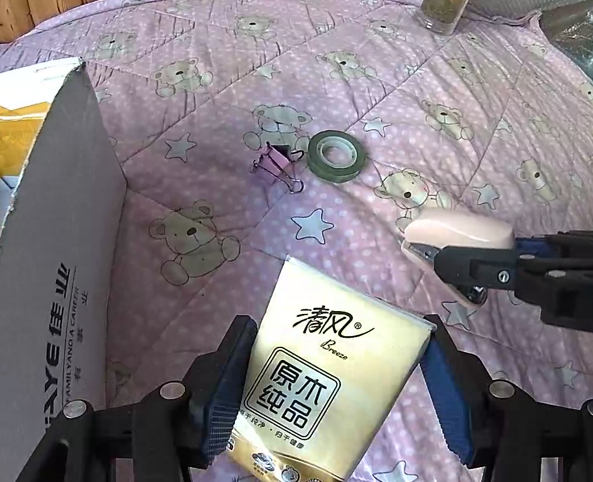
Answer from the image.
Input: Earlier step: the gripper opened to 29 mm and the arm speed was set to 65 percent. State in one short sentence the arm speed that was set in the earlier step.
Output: The arm speed was set to 65 percent.
Input: Identify whichever of the tissue pack at column 320, row 392 and the bed at column 450, row 86 lies farther from the camera.
Output: the bed
Input: How far is the purple binder clip at column 277, row 168 to the open cardboard box at column 53, row 244?
Output: roughly 16.8 centimeters
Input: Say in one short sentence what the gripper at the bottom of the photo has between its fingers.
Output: It has a cream-coloured pack with Chinese writing between its fingers.
Input: What distance is the purple binder clip at column 277, row 168 from the camera at?
Output: roughly 25.5 centimeters
Input: In this image, which is closer: the open cardboard box at column 53, row 244 or the spot at column 318, row 436?
Output: the spot at column 318, row 436
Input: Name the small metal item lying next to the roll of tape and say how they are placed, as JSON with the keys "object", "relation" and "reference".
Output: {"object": "binder clip", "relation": "next to", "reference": "roll of tape"}
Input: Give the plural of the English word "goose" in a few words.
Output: Geese
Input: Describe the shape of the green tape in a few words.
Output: A round ring
